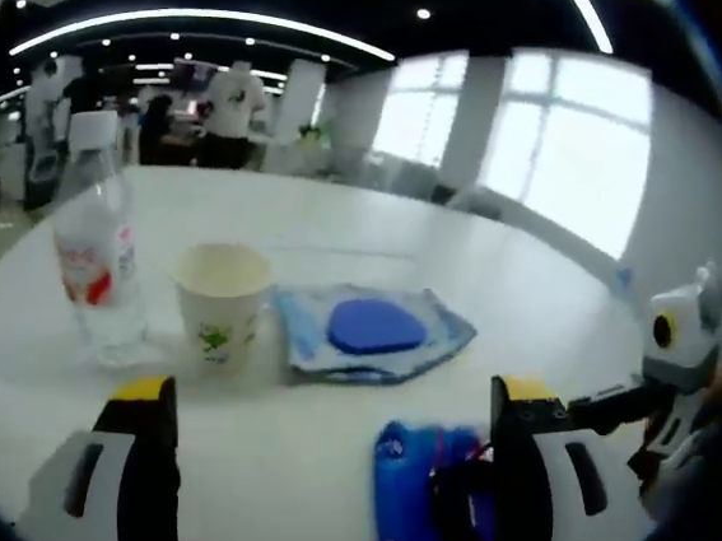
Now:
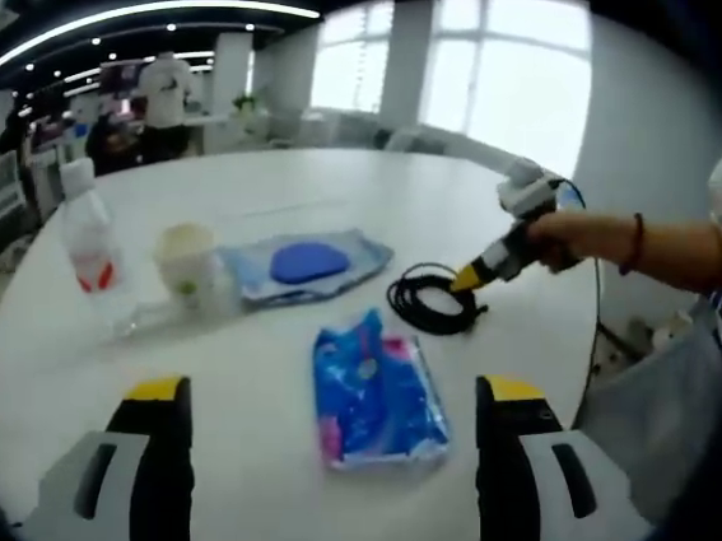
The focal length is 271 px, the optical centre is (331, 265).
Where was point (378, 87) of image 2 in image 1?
[443, 141]
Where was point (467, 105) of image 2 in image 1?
[528, 172]
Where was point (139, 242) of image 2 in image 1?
[169, 248]
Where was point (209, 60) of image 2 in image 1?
[280, 83]
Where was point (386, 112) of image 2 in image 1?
[447, 168]
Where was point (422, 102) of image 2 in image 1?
[484, 163]
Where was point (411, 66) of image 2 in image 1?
[478, 125]
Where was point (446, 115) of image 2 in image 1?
[506, 180]
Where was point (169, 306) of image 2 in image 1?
[185, 348]
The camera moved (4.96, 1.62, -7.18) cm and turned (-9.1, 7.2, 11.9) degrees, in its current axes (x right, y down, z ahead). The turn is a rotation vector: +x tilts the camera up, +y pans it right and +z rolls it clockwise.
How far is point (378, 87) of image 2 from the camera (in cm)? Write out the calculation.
Match in image 1: (443, 141)
Lens distortion: too large to triangulate
Depth by eye: about 282.4 cm
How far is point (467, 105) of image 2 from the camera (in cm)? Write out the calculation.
Match in image 1: (528, 172)
Lens distortion: too large to triangulate
Depth by eye: about 202.0 cm
